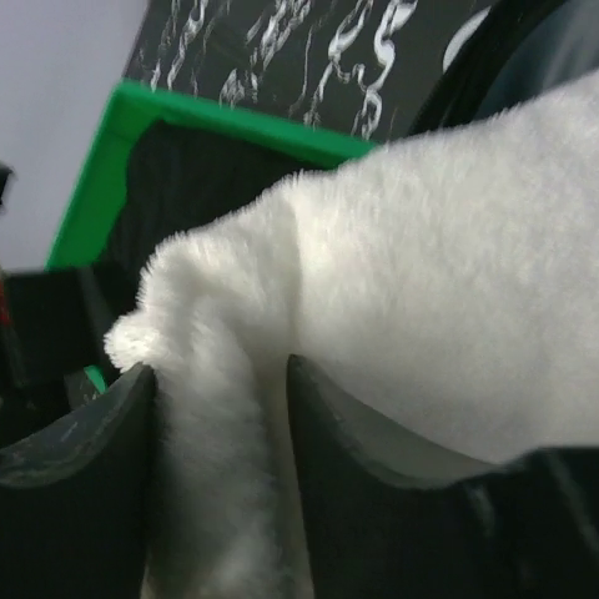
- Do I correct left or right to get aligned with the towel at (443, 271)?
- With respect to the fingers, the towel is located on the right.
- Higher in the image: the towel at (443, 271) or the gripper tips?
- In the image, the towel at (443, 271) appears higher than the gripper tips.
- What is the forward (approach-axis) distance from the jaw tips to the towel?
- The along-axis distance from the fingertips to the towel works out to 1.2 centimeters.
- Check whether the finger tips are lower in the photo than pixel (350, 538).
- No.
